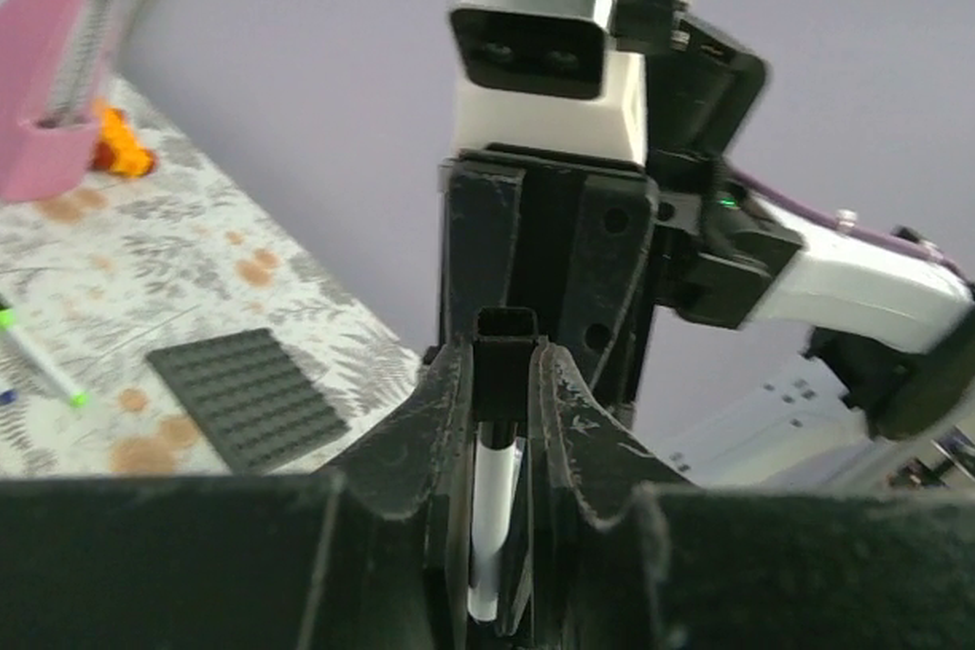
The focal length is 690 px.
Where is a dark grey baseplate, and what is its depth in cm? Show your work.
Location: (247, 395)
Endpoints: (206, 340), (298, 458)
Span in pixels = √((298 - 206)² + (458 - 340)²) = 150 px
Real span ≈ 12.8 cm
Distance from the camera = focal length · real span / span in pixels = 690 · 12.8 / 150 = 58.9 cm
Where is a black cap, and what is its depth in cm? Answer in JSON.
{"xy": [507, 338], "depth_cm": 13.9}
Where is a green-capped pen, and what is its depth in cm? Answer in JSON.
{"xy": [27, 352], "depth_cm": 45.4}
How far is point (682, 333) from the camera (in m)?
0.805
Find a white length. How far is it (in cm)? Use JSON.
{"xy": [491, 499], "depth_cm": 16.1}
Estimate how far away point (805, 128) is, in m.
0.722
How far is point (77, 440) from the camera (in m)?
0.437
